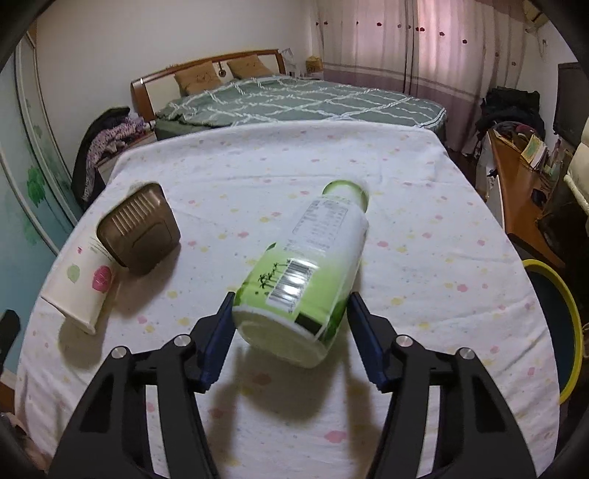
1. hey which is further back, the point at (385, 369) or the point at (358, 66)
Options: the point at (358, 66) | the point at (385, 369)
the point at (358, 66)
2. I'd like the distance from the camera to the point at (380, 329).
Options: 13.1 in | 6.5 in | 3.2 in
3.2 in
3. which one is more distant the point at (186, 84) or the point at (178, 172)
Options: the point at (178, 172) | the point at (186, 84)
the point at (186, 84)
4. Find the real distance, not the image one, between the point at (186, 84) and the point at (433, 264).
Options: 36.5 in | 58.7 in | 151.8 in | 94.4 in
94.4 in
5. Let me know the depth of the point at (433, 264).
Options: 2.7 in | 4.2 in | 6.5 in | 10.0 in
6.5 in
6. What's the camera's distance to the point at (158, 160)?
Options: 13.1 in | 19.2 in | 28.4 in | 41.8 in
13.1 in
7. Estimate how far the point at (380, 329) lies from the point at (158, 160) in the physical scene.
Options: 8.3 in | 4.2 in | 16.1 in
16.1 in
